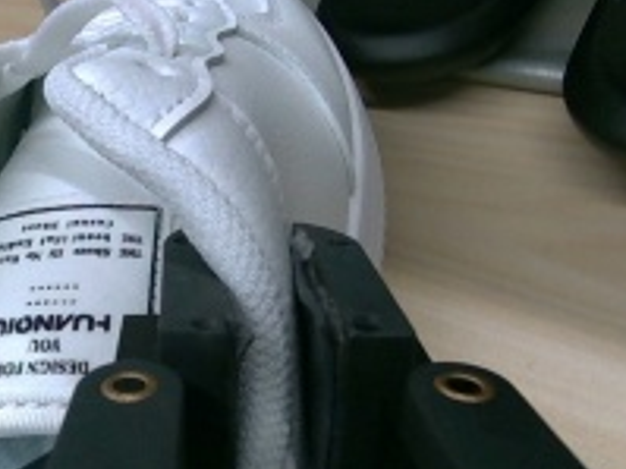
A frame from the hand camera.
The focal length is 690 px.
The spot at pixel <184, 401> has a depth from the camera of 67 mm.
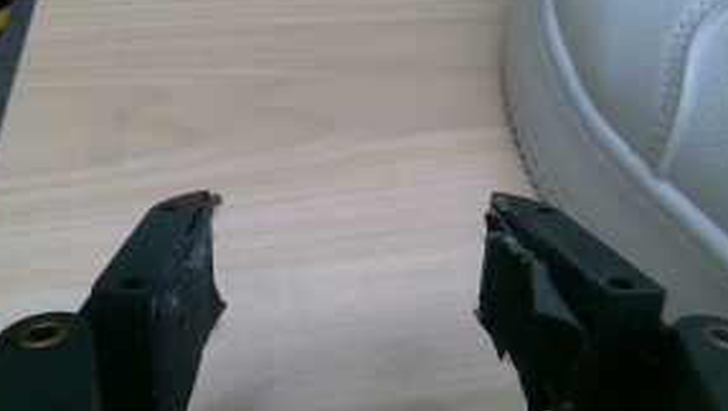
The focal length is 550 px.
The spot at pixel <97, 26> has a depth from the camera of 192 mm.
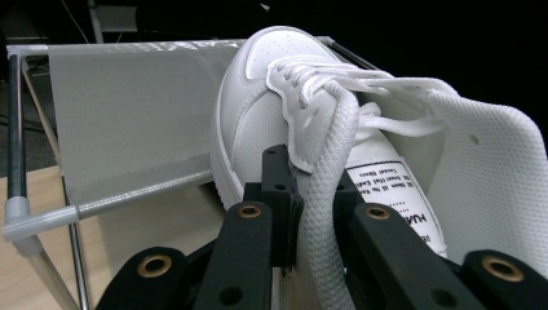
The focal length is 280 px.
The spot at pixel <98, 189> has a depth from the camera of 193 mm.
